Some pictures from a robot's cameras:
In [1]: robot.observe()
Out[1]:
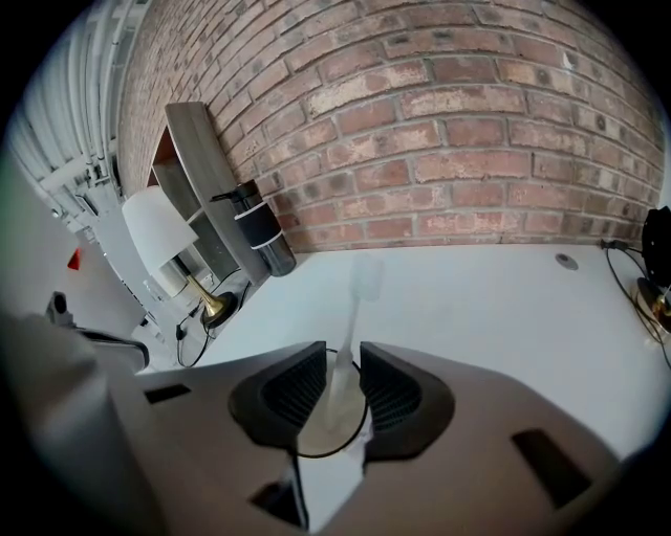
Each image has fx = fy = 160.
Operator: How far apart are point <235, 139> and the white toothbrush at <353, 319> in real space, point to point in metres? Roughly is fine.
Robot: approx. 0.54 metres
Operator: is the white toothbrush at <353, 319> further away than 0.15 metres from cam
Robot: yes
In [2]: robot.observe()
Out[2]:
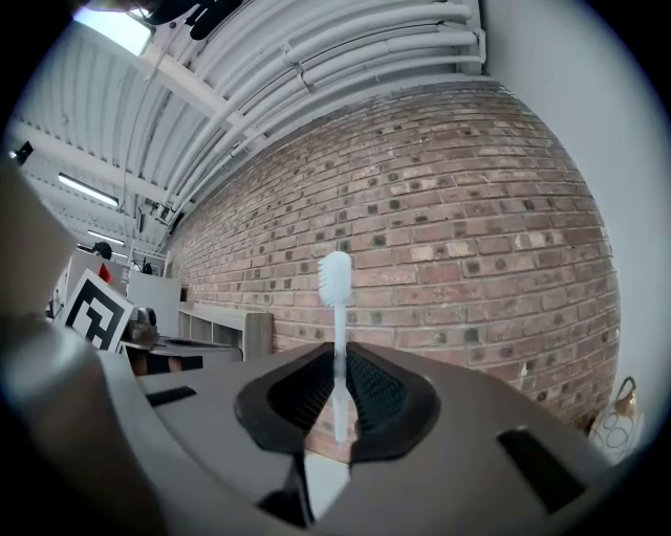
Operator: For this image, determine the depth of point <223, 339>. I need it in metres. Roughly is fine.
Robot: approx. 0.60 metres
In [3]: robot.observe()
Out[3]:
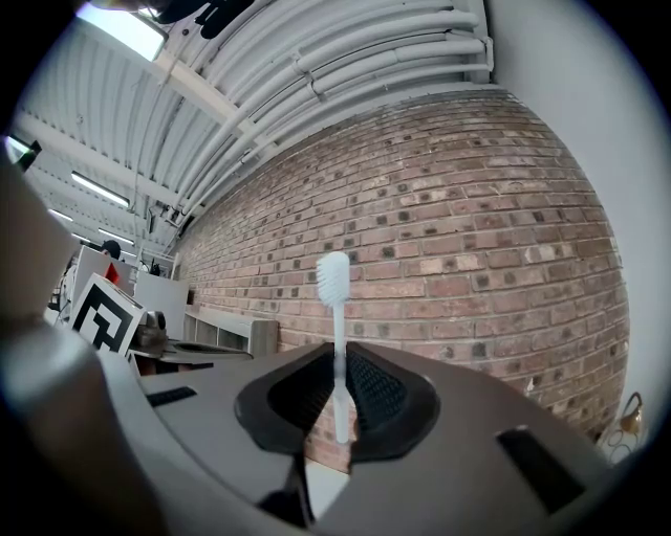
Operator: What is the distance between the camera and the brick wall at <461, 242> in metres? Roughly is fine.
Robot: approx. 0.39 metres
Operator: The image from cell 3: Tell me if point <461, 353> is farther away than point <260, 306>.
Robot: no
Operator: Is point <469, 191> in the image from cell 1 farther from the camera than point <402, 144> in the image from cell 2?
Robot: no
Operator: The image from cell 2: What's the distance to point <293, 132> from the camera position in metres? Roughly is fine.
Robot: approx. 0.92 metres
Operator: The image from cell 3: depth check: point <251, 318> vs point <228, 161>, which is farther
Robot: point <228, 161>
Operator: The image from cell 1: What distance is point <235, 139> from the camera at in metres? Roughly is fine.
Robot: approx. 0.32 metres
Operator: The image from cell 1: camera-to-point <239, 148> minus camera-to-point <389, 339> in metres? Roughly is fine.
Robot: approx. 0.12 metres
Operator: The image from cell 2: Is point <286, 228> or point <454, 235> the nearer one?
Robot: point <454, 235>
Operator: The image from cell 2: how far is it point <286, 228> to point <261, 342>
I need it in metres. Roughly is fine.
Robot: approx. 0.48 metres
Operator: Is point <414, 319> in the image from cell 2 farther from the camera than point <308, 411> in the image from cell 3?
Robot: yes
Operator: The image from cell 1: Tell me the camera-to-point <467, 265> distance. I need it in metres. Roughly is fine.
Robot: approx. 0.26 metres
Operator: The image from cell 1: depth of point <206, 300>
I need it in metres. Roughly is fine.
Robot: approx. 0.37 metres
